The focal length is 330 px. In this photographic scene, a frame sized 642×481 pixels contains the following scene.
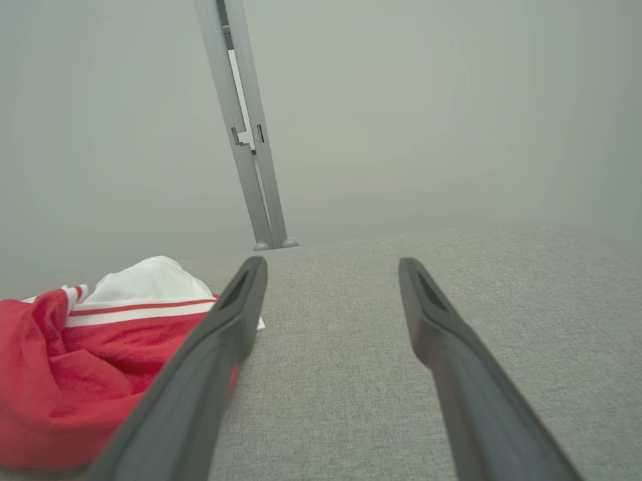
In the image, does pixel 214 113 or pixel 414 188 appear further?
pixel 414 188

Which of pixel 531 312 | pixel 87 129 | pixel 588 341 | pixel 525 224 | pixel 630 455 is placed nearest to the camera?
pixel 630 455

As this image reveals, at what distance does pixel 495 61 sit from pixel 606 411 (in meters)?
0.616

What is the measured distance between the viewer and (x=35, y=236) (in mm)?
783

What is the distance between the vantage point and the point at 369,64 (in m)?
0.612

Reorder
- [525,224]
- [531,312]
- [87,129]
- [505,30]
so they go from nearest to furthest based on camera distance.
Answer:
[531,312] → [525,224] → [505,30] → [87,129]

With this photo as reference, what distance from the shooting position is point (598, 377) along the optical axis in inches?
8.84

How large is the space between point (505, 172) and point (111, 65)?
0.821m

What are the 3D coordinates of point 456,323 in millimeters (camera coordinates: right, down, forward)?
(33, 20, 81)

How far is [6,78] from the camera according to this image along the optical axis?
62.6 cm

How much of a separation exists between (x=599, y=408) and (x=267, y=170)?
0.632 meters

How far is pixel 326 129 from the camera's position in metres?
0.664

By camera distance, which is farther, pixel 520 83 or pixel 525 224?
pixel 520 83

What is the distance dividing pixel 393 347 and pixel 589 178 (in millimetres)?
714

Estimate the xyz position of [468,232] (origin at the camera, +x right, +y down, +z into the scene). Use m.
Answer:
(0.198, -0.010, 0.442)

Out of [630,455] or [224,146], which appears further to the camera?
[224,146]

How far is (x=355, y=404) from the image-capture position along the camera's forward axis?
22.8 cm

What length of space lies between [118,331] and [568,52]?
2.687ft

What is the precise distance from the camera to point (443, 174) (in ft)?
2.299

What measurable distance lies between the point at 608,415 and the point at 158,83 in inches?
30.55

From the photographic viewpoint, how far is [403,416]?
0.217m

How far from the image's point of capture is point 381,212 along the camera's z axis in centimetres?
74.1

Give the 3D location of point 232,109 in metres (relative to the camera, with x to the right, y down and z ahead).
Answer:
(-0.175, -0.261, 0.652)
